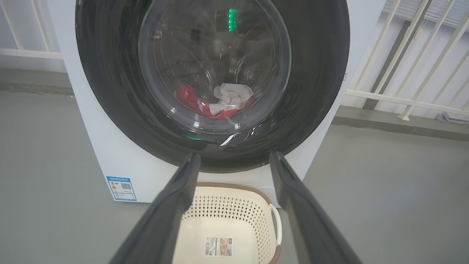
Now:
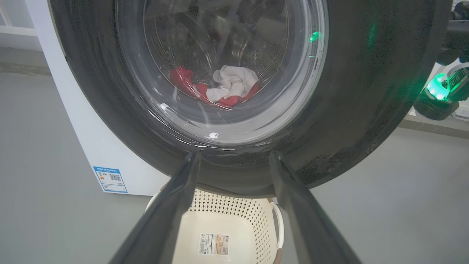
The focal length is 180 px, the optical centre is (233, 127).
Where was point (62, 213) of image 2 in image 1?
[76, 221]
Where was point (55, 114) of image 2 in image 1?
[66, 129]
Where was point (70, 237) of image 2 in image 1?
[85, 242]
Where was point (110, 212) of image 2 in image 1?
[121, 219]
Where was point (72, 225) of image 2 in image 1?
[86, 232]
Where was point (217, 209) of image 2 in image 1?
[220, 214]
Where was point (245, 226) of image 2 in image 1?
[247, 229]
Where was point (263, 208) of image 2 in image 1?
[263, 210]
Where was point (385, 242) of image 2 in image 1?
[381, 242]
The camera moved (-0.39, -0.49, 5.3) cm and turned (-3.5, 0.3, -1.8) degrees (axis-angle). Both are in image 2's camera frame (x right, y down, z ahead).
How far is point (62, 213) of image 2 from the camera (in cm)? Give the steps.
Match in image 1: (76, 221)
Lens distortion: too large to triangulate
Depth ~ 48.5 cm
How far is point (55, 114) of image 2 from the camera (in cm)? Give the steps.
Match in image 1: (66, 129)
Lens distortion: too large to triangulate
Depth ~ 79.0 cm
